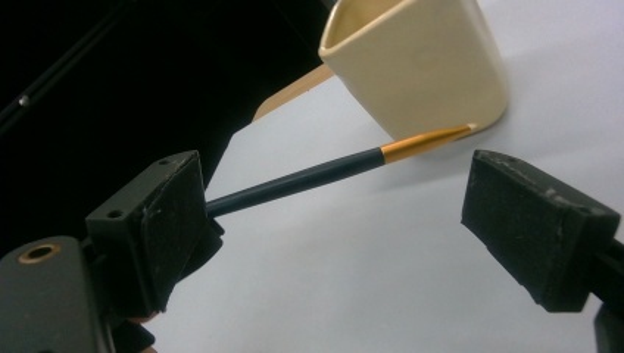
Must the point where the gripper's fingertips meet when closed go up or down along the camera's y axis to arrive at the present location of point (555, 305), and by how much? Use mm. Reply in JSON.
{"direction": "down", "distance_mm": 22}

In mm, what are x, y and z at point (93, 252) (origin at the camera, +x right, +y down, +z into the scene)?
(-46, 16, 67)

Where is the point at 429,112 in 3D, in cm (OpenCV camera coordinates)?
(7.8, -4.2, 21.3)

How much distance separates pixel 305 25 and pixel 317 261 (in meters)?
1.300

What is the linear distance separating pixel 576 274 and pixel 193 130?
1.329 meters

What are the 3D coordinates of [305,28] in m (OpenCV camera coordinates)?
(-0.026, -0.628, 1.356)

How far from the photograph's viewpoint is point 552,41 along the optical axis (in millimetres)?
226

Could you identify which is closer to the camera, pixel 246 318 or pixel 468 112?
pixel 468 112

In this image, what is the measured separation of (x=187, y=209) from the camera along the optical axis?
0.090 meters

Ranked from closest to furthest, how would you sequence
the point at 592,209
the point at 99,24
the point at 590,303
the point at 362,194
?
the point at 592,209, the point at 590,303, the point at 362,194, the point at 99,24

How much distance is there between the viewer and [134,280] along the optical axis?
0.223ft

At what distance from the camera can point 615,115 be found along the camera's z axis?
17.1cm

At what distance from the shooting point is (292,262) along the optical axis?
0.287 m

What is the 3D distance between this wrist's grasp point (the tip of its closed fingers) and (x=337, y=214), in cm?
17.1

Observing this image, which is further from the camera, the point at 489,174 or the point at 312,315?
the point at 312,315

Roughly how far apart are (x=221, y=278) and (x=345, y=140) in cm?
20.4

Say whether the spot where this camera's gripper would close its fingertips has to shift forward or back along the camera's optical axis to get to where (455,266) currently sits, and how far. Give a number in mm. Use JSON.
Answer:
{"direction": "forward", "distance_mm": 72}

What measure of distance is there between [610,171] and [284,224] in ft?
0.819

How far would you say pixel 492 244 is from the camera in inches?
3.49

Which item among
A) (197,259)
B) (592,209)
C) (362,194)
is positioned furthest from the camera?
(362,194)

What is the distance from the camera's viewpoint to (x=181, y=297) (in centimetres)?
39.3

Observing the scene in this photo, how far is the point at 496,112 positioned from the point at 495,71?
0.026m

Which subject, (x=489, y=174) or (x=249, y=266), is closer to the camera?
(x=489, y=174)

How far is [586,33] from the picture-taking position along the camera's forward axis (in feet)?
0.694

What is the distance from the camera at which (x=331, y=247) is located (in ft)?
0.863

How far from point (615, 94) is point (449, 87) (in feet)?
0.287

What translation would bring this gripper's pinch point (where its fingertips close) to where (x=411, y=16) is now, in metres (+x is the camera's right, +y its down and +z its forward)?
(0.043, -0.089, 0.053)
